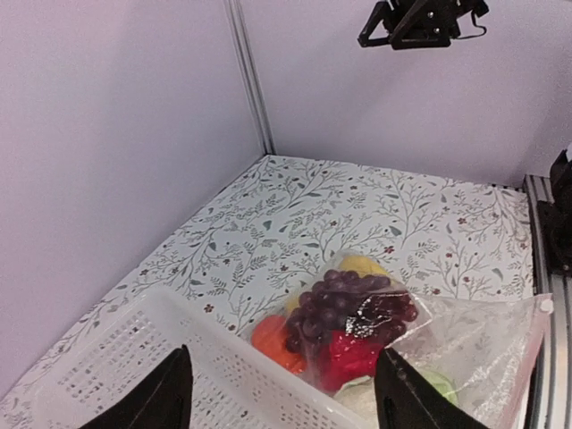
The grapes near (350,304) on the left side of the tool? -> nope
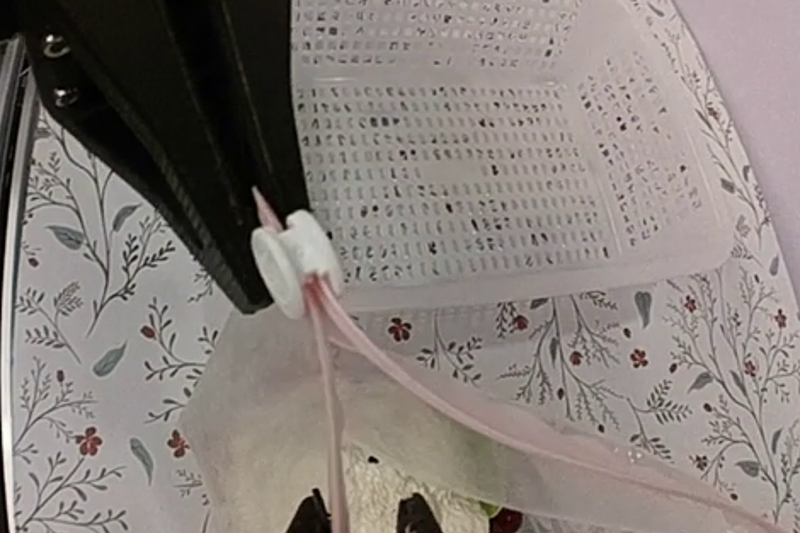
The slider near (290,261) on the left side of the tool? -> yep
